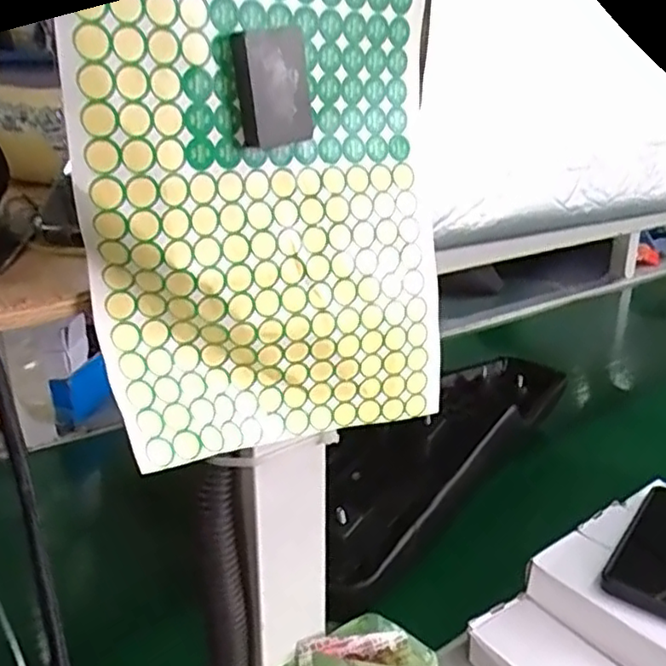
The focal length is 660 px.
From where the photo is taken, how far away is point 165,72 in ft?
0.726

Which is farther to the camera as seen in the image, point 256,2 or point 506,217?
point 506,217

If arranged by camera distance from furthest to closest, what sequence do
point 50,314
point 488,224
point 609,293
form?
1. point 609,293
2. point 488,224
3. point 50,314

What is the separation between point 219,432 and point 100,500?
2.352 ft

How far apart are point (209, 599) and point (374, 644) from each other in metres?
0.095

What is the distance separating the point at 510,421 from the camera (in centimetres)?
66.7

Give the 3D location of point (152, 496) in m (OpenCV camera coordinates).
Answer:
(-0.250, 0.227, 0.920)

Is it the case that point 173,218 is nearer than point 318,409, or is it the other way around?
point 173,218

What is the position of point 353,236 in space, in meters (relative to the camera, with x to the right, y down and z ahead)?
(0.008, -0.040, 0.276)

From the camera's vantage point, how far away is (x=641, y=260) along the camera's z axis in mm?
1875

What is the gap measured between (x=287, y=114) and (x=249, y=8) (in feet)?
0.123

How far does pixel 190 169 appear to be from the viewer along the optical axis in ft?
0.769

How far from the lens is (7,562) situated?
0.777 metres

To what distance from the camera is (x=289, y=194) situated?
0.261 metres

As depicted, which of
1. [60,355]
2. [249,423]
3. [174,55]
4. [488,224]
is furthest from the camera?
[60,355]

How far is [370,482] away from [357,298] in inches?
16.29

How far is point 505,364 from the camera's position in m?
0.961

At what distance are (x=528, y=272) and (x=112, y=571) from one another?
112.0cm

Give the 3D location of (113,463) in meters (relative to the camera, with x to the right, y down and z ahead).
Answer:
(-0.293, 0.174, 0.884)

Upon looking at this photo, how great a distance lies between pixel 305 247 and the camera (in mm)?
266

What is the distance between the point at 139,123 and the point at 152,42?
26 mm

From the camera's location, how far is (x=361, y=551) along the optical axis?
0.558 m

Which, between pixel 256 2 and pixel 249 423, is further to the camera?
pixel 249 423
